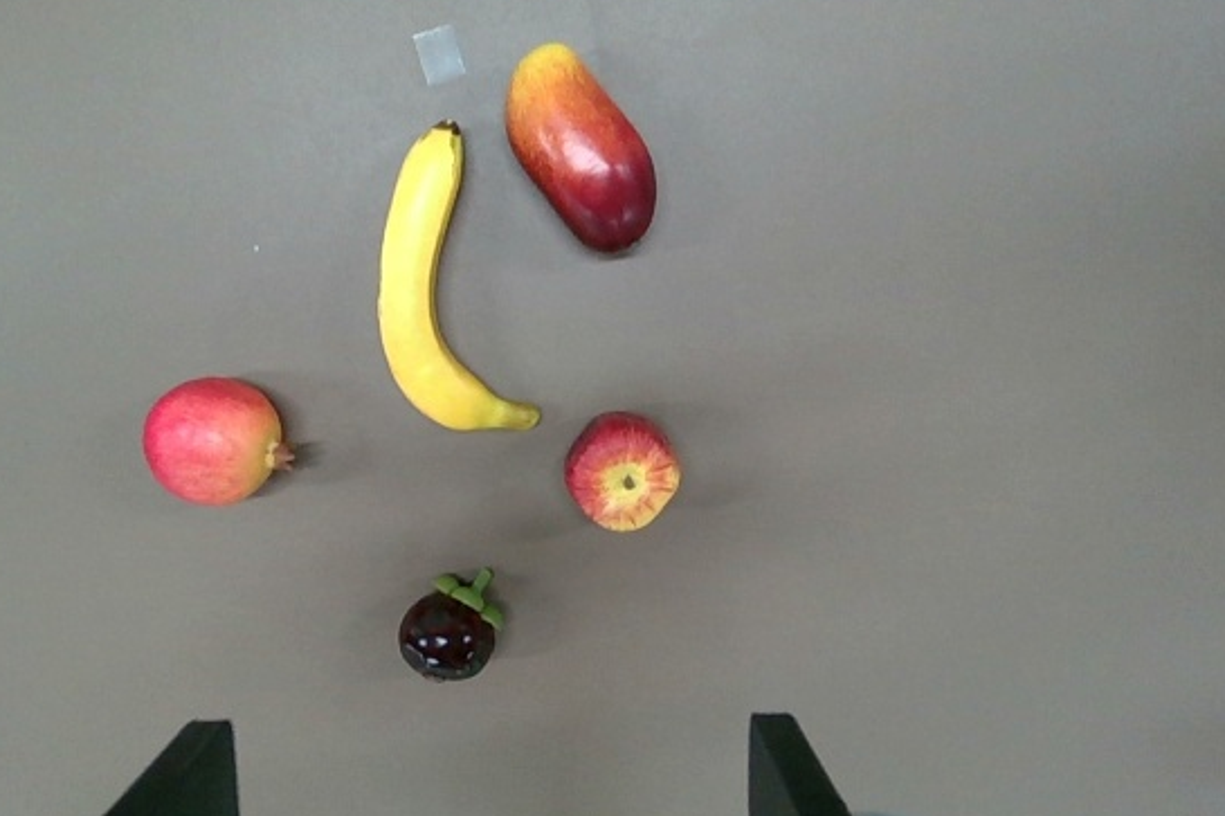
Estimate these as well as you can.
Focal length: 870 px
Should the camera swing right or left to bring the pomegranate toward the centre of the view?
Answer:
left
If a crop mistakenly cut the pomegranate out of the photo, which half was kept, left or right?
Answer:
right
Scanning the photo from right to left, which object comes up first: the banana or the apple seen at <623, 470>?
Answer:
the apple
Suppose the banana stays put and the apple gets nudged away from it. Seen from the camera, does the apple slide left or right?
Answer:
right
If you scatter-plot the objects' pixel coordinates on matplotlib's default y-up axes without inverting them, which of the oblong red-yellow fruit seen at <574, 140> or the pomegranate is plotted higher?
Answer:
the pomegranate
